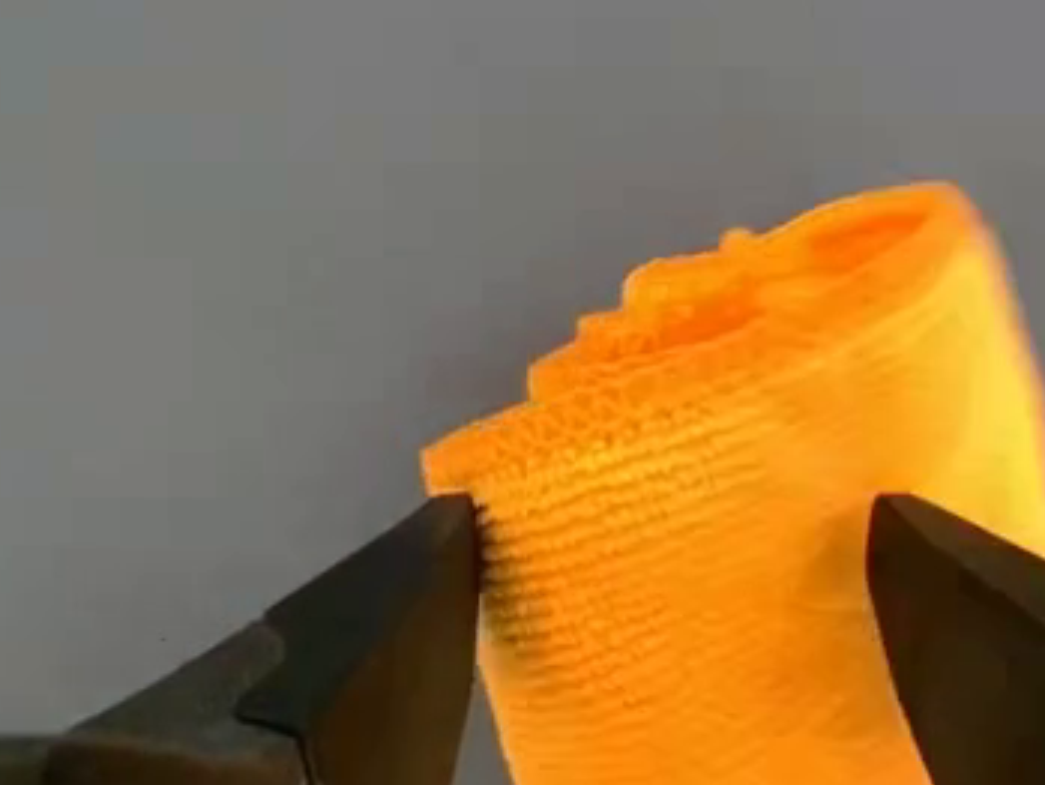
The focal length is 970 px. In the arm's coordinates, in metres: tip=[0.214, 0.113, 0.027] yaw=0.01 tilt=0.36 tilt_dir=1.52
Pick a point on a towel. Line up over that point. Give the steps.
Towel: pixel (803, 376)
Going straight down, the gripper lands at: (672, 546)
Offset right in the image ~ 0.012 m
Offset up in the image ~ 0.019 m
Image right, in the arm's axes = (cos(yaw), sin(yaw)) = (cos(0.01), sin(0.01)) = (1.000, 0.010)
Image up, in the arm's axes = (-sin(yaw), cos(yaw)) = (-0.010, 1.000)
Move = offset right * image right + offset up * image up = 0.012 * (1.000, 0.010) + 0.019 * (-0.010, 1.000) = (0.012, 0.019) m
New position = tip + move = (0.214, 0.113) + (0.012, 0.019) = (0.226, 0.132) m
Distance to move = sqrt(0.012**2 + 0.019**2) = 0.022 m
Lined up to begin with (within 0.02 m)? 0.022 >= 0.02, so no
